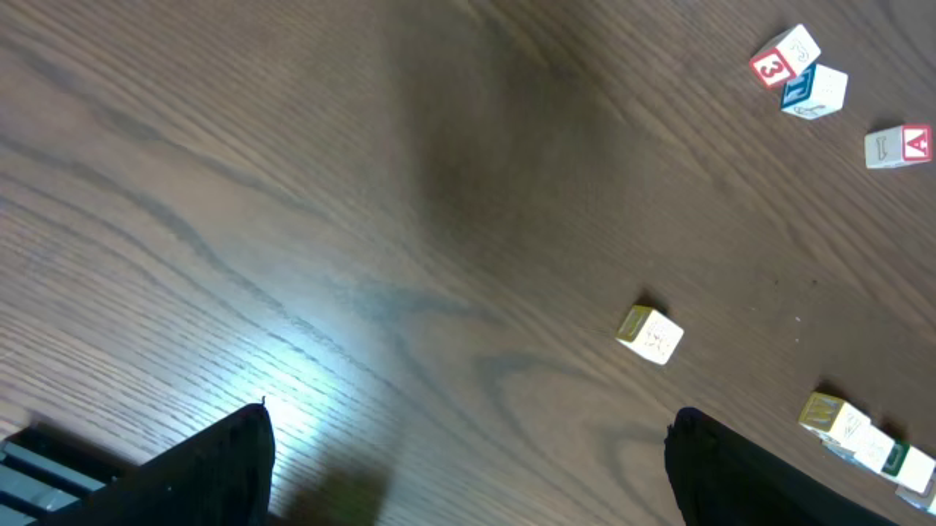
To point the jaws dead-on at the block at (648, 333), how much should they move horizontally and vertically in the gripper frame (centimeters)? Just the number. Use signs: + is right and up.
(+12.7, -12.2)
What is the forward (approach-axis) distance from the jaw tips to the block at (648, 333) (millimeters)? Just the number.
213
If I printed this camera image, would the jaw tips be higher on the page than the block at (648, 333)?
no
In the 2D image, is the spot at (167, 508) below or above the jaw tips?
below
